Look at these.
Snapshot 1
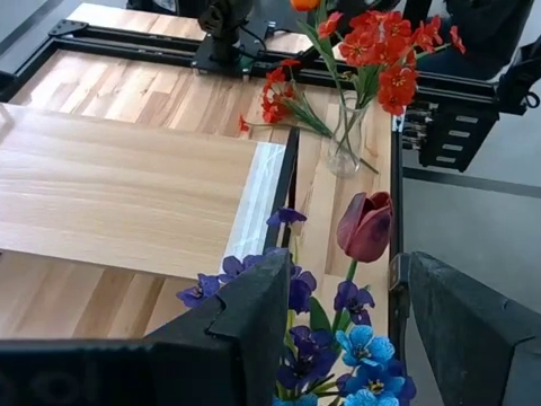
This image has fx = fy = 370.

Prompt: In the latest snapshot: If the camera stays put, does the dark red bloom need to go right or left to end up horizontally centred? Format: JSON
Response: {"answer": "left"}

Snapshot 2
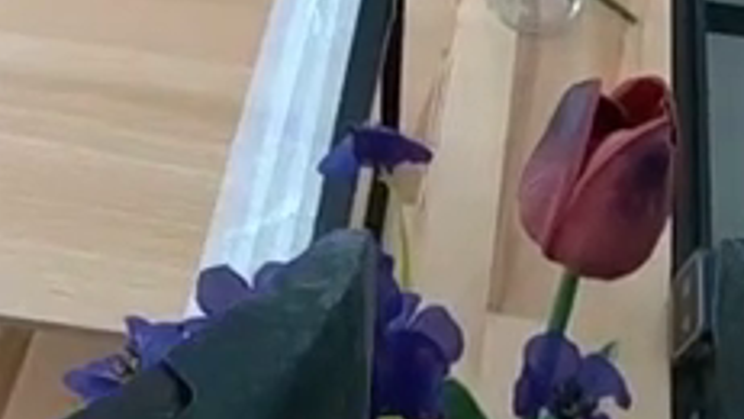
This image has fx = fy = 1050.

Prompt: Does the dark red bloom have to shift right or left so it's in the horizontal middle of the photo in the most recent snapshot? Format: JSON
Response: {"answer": "left"}

